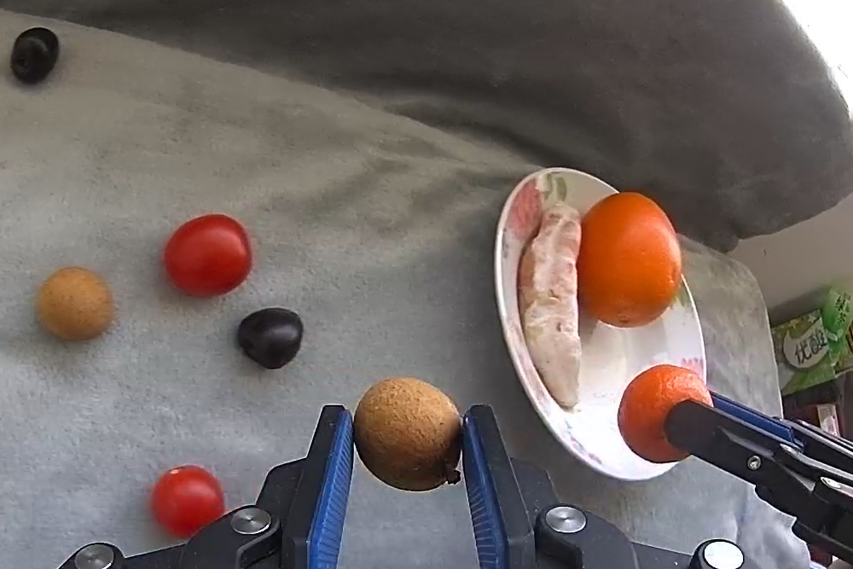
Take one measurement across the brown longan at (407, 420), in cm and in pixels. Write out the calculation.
Actual span ≈ 2.8 cm
Endpoints: (407, 377), (407, 491)
Span in pixels = 491 - 377 = 114 px
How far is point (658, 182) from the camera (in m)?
0.38
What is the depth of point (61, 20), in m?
0.20
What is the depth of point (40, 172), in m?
0.17
